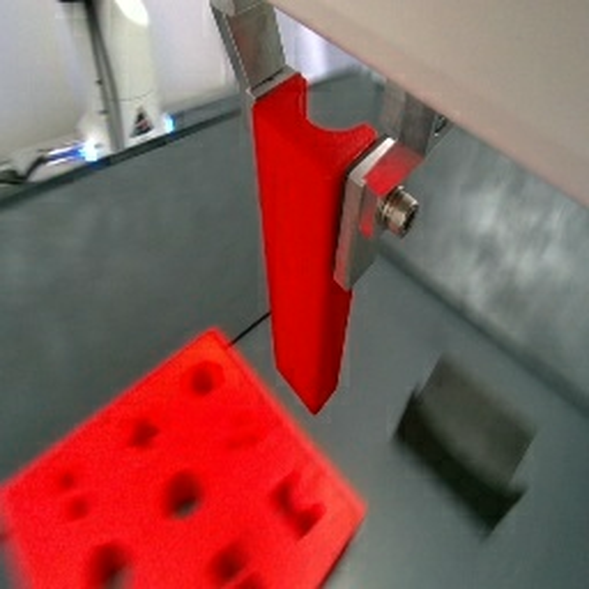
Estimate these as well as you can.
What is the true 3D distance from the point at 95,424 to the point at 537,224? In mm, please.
613 mm
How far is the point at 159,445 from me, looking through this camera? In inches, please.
Roughly 13.6 in.
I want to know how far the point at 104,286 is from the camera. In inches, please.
About 15.5 in.
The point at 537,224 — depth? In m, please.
Its depth is about 0.530 m.
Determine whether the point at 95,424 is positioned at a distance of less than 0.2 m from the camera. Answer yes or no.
No
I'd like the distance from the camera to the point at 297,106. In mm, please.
I'd say 126 mm.
